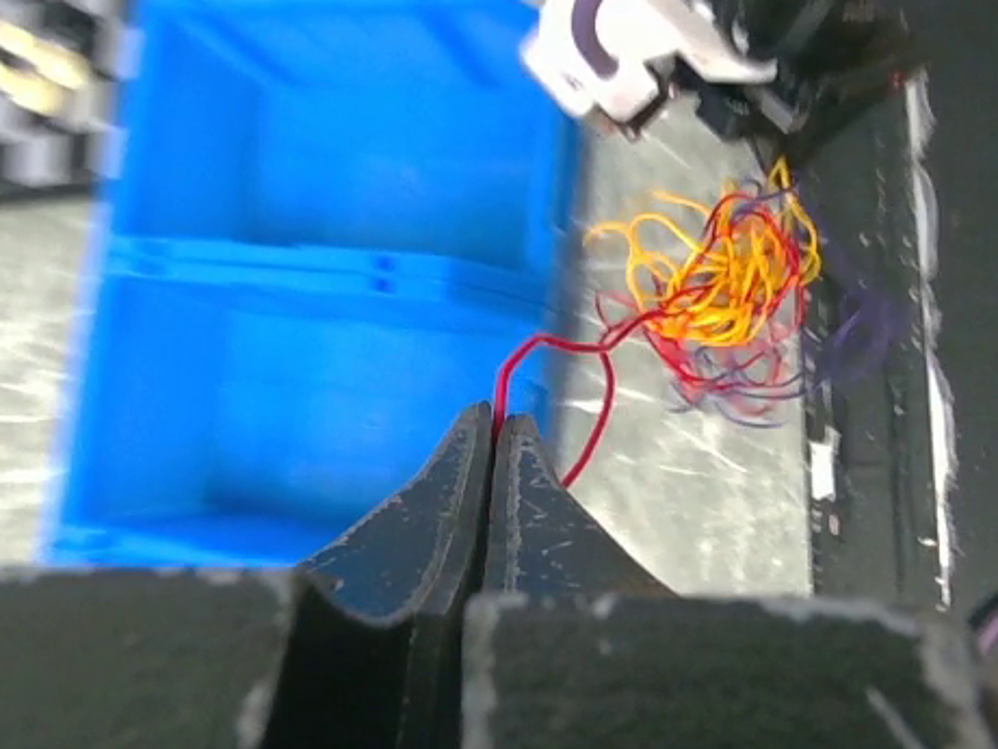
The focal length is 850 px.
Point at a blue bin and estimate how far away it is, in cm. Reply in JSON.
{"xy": [301, 340], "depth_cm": 53.5}
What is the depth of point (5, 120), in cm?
60.2
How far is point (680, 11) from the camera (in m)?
0.296
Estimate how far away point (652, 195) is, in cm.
49.3
